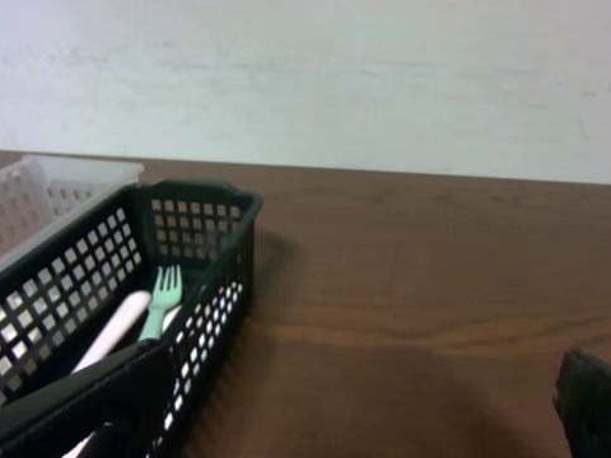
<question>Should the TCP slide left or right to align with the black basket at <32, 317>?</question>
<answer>left</answer>
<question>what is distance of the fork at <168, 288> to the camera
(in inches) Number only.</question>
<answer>14.1</answer>
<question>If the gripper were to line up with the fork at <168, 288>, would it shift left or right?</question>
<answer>left</answer>
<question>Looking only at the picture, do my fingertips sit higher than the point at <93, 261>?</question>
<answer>no</answer>
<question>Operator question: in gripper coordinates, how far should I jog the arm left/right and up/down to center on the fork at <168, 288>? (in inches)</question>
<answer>left 6.7, down 5.0</answer>
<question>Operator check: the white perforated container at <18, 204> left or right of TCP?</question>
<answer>left</answer>
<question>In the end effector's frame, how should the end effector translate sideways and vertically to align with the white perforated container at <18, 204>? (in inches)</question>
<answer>left 12.2, down 2.5</answer>
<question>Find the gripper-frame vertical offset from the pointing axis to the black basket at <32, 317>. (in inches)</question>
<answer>down 3.6</answer>
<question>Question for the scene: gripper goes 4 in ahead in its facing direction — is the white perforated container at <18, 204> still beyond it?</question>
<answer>yes</answer>
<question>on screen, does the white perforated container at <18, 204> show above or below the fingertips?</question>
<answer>above</answer>
